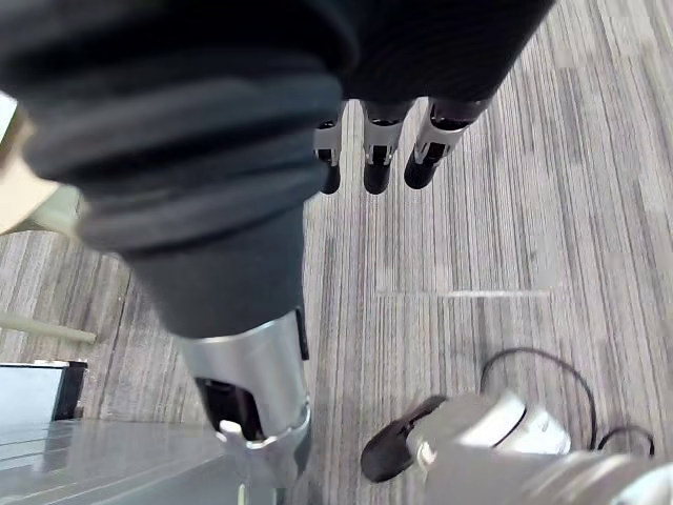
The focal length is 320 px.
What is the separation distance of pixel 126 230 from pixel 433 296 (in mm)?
619

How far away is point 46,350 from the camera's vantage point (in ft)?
2.620

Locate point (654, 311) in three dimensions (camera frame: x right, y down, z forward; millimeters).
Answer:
(548, 80, 521)

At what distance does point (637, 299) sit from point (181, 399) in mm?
882

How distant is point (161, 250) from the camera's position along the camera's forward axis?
0.044m

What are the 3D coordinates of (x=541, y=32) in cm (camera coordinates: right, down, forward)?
(48.9, -53.3, 71.7)

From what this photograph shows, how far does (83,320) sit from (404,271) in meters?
0.798

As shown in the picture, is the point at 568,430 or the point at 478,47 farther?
the point at 568,430

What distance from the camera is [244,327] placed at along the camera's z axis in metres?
0.054

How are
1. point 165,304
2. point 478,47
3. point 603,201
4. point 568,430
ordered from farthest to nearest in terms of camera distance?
1. point 603,201
2. point 568,430
3. point 478,47
4. point 165,304

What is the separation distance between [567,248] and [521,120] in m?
0.293

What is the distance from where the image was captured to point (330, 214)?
0.716 metres

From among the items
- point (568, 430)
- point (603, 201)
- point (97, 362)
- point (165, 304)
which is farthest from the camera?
point (97, 362)

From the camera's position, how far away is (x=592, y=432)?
0.494 meters

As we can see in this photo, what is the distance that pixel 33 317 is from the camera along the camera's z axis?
2.769 feet

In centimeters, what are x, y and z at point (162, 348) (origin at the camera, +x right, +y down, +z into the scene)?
(-37.6, 19.3, 72.1)

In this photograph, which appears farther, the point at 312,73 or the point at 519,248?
the point at 519,248

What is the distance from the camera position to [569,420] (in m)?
0.507

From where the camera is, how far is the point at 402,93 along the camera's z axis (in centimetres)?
8.2

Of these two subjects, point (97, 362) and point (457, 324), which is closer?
point (457, 324)

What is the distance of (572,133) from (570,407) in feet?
1.724

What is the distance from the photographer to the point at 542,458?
0.179 metres

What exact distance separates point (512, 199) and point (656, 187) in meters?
0.247
